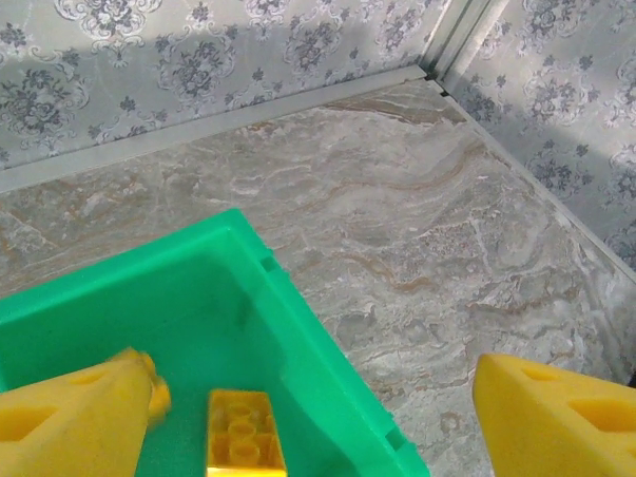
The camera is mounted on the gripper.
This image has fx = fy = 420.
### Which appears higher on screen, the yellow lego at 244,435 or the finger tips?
the finger tips

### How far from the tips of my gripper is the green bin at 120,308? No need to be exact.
13 cm

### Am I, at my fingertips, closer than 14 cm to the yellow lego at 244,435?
yes

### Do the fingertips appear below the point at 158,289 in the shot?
yes

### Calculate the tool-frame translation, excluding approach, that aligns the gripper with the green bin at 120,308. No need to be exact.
left: 9 cm and down: 5 cm

